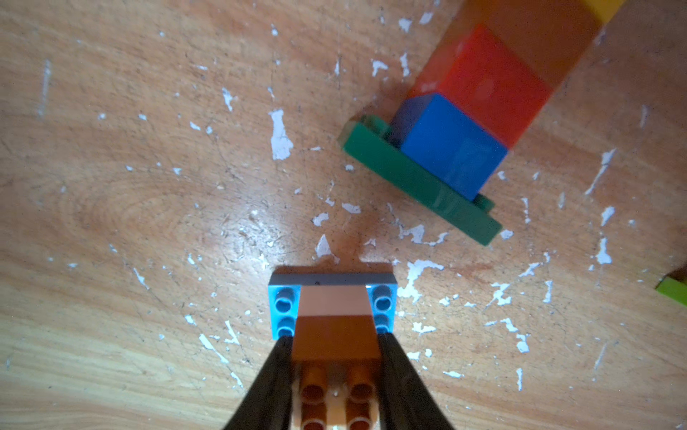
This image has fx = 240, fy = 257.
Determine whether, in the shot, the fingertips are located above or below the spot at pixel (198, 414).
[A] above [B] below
A
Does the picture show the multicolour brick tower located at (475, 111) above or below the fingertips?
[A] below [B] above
B
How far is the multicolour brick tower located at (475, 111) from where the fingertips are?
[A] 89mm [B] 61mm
A
